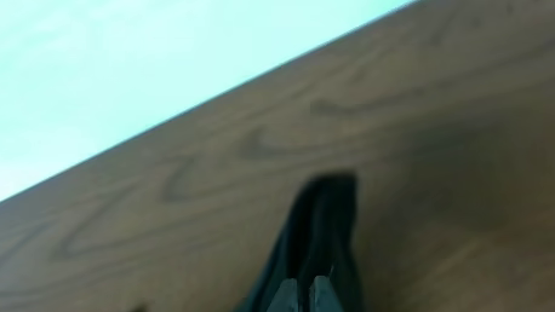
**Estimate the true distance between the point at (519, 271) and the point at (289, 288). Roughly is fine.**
Approximately 21 centimetres.

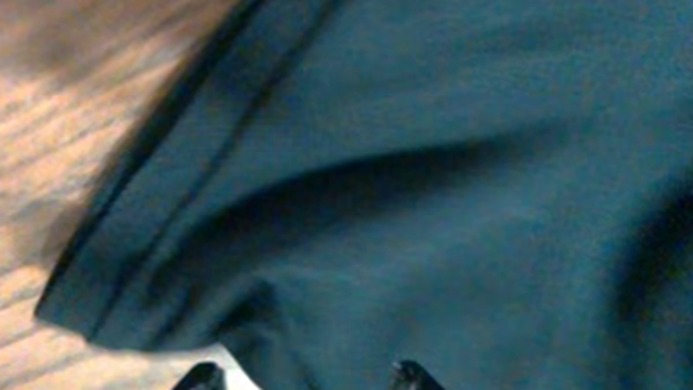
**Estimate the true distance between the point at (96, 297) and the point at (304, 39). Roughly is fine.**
Approximately 9 centimetres.

